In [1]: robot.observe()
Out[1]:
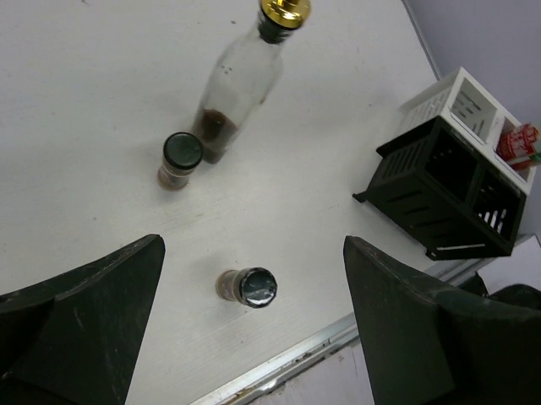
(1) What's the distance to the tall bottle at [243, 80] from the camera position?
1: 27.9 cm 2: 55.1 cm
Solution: 1
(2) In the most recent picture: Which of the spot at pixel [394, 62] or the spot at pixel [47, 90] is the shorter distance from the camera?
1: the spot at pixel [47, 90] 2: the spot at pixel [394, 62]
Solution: 1
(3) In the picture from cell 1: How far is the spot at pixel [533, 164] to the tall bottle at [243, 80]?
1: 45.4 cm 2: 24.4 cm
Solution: 1
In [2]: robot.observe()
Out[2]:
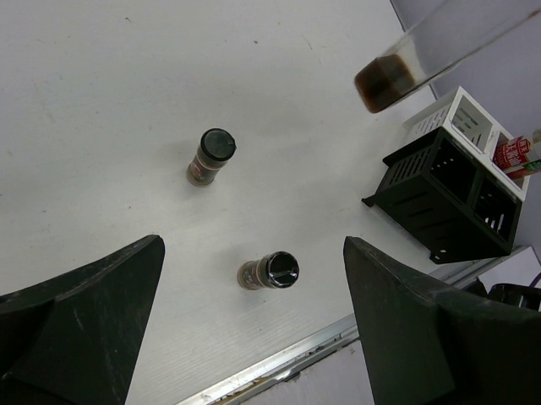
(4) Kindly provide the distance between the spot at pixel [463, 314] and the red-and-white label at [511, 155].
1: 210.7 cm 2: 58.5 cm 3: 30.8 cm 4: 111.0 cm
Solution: 2
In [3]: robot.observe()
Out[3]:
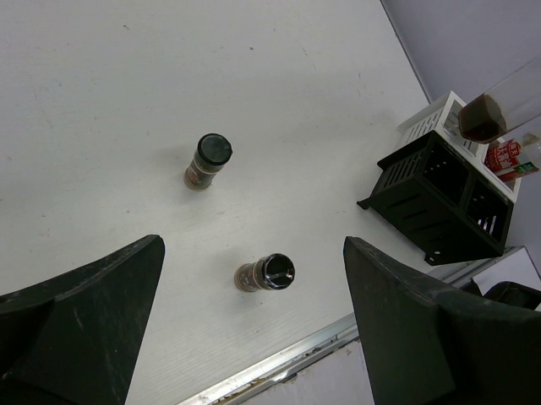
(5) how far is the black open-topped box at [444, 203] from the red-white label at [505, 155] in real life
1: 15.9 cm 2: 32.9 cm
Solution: 1
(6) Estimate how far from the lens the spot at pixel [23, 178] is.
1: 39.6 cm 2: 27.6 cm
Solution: 1
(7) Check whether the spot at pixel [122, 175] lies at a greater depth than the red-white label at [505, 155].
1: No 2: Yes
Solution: 1
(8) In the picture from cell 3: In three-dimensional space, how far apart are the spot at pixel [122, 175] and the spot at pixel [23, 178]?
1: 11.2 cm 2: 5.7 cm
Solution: 1
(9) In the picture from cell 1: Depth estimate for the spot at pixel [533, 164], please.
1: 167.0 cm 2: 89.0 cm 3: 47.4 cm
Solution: 3
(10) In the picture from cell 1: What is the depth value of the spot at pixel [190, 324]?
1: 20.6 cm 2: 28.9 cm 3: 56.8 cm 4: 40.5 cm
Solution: 4
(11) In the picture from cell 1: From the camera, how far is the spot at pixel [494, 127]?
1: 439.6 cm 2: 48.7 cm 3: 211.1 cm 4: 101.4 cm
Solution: 2
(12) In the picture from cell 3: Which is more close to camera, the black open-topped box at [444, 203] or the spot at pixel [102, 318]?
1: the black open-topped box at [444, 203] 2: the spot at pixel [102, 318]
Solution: 2
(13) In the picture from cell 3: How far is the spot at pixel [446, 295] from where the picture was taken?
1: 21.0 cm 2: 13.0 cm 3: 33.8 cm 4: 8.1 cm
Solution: 4
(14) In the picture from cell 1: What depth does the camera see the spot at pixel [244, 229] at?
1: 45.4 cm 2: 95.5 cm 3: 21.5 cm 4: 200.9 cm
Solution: 1
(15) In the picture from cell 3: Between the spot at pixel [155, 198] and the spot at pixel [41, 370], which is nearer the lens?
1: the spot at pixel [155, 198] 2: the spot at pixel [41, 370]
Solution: 2
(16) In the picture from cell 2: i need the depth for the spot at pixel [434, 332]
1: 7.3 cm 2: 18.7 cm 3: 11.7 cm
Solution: 1
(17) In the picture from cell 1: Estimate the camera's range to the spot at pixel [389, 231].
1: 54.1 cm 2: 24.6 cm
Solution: 1
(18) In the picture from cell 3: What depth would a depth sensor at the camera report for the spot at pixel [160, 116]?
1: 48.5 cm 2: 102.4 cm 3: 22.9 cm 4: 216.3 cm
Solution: 1
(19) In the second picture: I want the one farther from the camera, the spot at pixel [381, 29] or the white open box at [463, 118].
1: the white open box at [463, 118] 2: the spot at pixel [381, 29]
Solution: 2
